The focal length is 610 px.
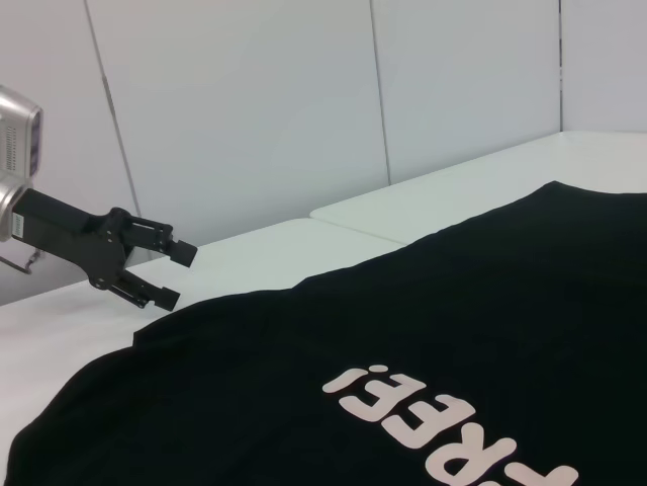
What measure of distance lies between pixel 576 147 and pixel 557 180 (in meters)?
0.22

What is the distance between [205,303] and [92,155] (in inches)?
12.52

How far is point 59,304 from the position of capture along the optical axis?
0.69 m

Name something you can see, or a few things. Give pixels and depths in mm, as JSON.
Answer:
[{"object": "black shirt", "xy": [436, 335], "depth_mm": 473}, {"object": "white table", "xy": [263, 257], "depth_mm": 737}]

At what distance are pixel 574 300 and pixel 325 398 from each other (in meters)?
0.23

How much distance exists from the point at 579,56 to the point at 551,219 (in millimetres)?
522

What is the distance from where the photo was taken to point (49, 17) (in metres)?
0.73

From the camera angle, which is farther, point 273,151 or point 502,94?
point 502,94

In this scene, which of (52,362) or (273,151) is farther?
(273,151)

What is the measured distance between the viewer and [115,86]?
30.69 inches

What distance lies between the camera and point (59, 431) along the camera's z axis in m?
0.41

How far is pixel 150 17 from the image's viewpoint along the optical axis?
2.551 feet

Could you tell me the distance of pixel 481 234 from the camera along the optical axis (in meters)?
0.69

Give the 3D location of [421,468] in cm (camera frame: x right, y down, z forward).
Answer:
(4.9, 12.0, 33.2)

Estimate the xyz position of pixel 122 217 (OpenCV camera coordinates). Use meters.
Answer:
(-0.188, -0.025, 0.560)

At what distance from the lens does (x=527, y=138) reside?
1.14 metres

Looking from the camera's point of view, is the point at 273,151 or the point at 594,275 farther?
the point at 273,151

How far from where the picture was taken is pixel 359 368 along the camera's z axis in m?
0.44
